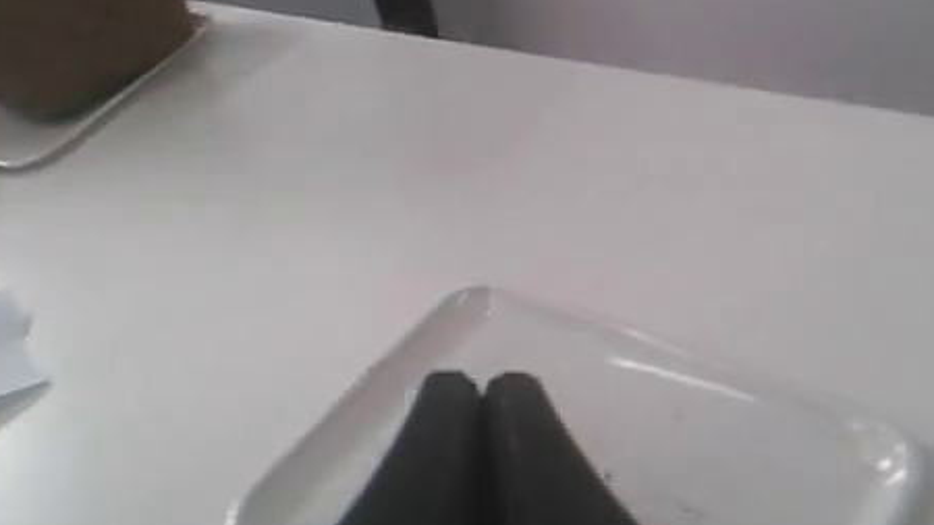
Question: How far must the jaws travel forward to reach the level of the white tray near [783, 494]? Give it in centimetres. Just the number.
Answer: 25.0

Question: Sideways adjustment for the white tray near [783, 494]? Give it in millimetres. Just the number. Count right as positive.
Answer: +133

